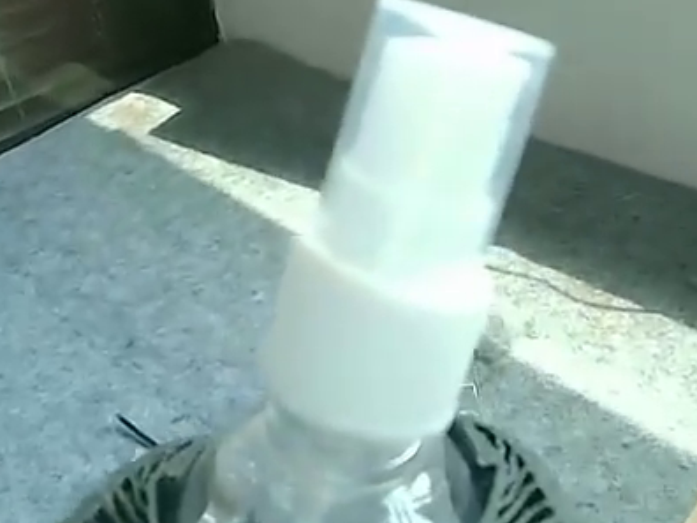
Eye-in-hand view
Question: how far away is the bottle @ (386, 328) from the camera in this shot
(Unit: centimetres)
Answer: It's about 7.9 cm away.

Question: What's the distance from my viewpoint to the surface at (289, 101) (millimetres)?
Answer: The camera is 609 mm from the surface at (289, 101).

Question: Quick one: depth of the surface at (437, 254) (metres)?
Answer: I'd estimate 0.078 m.

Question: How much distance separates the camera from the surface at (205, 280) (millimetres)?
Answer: 463 mm or so.

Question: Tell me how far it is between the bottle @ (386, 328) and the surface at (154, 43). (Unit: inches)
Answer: Close to 26.0 in.

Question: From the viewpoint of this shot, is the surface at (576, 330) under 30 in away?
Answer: yes

